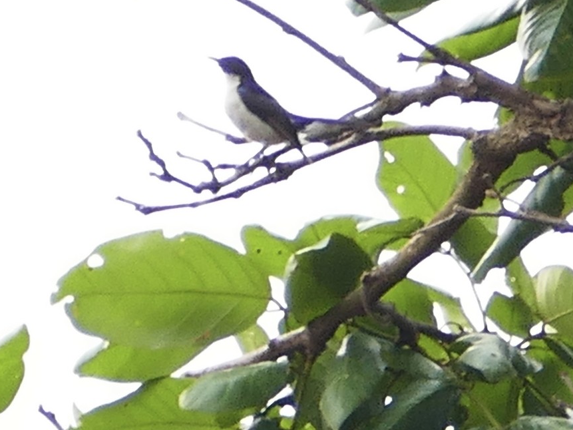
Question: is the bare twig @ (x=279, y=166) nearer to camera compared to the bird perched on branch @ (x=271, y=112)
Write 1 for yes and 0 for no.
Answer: 1

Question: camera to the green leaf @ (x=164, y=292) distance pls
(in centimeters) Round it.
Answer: 75 cm

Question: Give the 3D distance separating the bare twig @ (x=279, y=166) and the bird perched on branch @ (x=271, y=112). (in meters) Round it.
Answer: 0.19 m

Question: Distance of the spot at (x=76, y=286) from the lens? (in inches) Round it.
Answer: 29 in

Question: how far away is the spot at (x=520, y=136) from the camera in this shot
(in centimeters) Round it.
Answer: 70 cm

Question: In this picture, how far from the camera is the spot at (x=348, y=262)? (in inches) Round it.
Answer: 29 in

